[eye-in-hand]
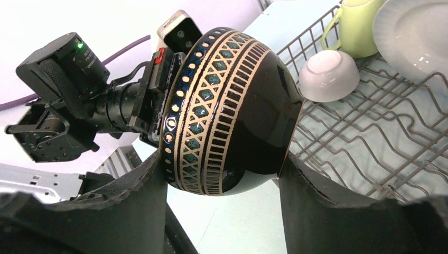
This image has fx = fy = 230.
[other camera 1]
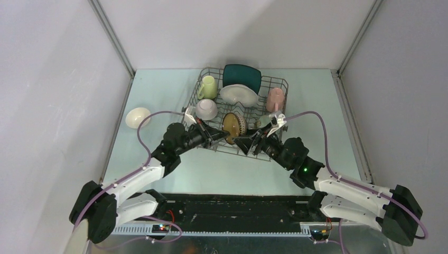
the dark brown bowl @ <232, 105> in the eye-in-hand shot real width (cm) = 6.8
